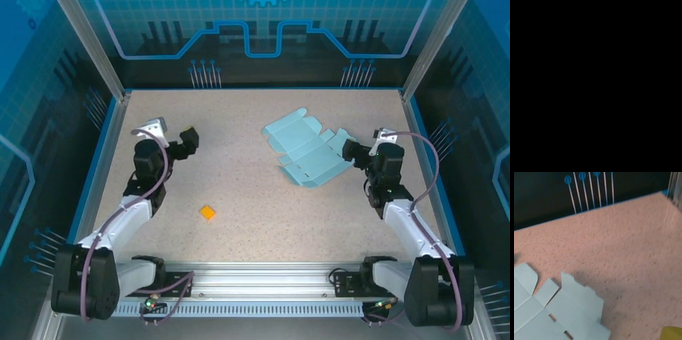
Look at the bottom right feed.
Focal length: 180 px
Distance between end-effector fingertips and the paper box @ <525, 318>?
Options: 16 in | 9 in
-> 9 in
